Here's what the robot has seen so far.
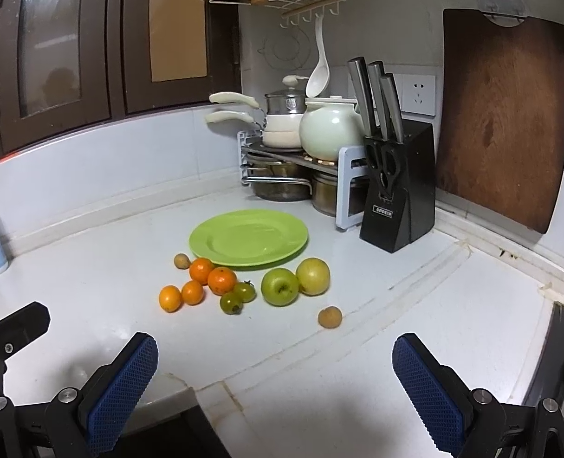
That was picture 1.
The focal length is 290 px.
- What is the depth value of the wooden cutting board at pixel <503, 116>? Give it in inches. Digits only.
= 14.5
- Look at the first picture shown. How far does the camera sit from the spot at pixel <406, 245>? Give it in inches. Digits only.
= 20.2
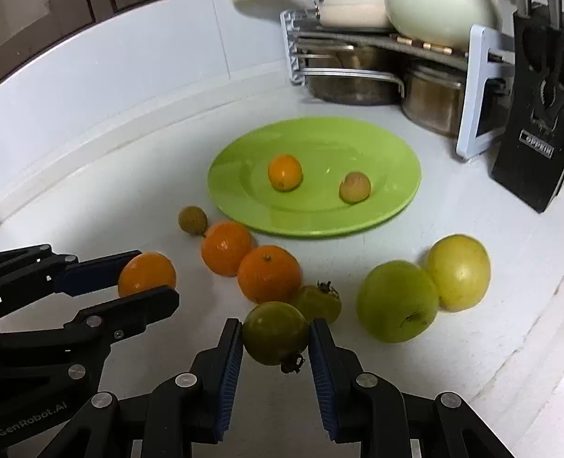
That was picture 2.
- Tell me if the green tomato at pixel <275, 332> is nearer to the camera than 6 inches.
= yes
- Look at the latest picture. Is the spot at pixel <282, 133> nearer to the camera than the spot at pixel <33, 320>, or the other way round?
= spot at pixel <33, 320>
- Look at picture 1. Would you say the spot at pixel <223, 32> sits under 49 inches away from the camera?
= yes
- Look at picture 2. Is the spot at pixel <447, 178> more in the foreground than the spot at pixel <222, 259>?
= no
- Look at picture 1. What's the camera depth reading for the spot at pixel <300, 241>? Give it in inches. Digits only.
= 19.7
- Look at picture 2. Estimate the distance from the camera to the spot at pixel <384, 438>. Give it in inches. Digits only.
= 2.0
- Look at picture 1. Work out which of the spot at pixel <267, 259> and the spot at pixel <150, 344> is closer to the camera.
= spot at pixel <150, 344>
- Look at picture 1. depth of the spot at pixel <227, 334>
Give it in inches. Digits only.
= 12.9
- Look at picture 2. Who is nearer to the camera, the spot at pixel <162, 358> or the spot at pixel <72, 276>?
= spot at pixel <72, 276>
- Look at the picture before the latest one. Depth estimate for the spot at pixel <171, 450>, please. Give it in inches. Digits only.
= 8.1
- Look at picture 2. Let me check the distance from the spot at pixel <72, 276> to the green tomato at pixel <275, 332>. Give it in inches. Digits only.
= 4.5
